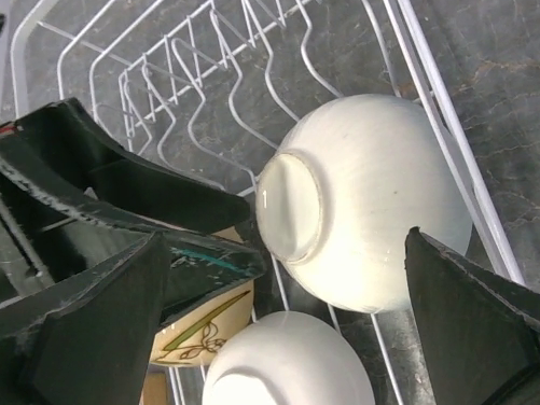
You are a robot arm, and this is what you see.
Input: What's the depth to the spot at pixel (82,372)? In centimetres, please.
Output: Approx. 8.9 cm
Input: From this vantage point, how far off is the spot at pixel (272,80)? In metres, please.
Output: Approx. 0.365 m
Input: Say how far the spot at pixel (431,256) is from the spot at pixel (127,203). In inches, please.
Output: Approx. 7.4 in
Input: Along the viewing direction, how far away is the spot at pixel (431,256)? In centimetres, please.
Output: Approx. 12.0 cm
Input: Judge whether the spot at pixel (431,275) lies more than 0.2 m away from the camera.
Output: No
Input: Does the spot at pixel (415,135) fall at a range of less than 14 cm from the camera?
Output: No
